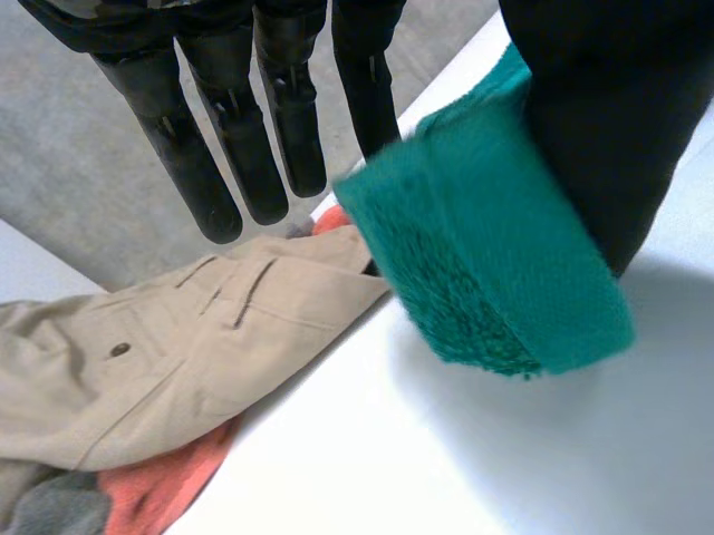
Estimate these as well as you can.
Of the surface at <152, 270> and the surface at <83, 483>, which is a longer way from the camera?
=> The surface at <152, 270>.
I need to know: is the surface at <44, 369> nearer the camera than the surface at <85, 505> is? True or false?
=> False.
By what amount is the surface at <112, 387> deeper than the surface at <582, 489>? Give it in centimetres.
=> Around 22.7cm.
Estimate how far from the lens the surface at <482, 30> is. Give it in centimetres.
=> Around 61.6cm.
Next, the distance between the surface at <83, 483> and the surface at <44, 369>. Give it in centimetres.
=> Around 9.9cm.
